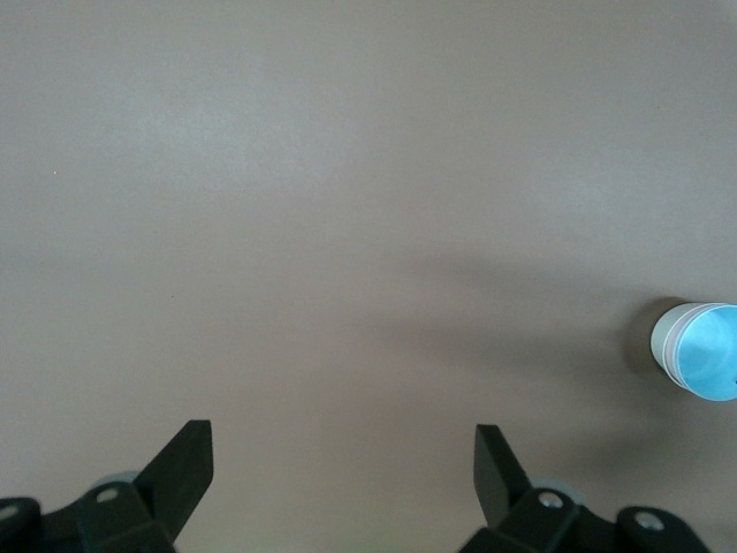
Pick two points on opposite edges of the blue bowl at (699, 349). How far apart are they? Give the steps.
Physical span: about 11.0 cm
Opposite edges: (693, 303), (693, 393)
Span in pixels = 393 - 303 = 90 px
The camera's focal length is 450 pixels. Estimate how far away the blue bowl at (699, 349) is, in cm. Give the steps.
Distance = focal length * physical span / span in pixels = 450 * 11.0 / 90 = 55.0 cm
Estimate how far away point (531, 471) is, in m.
0.62
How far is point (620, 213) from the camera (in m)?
0.57
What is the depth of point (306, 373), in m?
0.60
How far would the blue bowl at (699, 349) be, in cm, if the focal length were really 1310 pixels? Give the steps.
Distance = focal length * physical span / span in pixels = 1310 * 11.0 / 90 = 160.1 cm
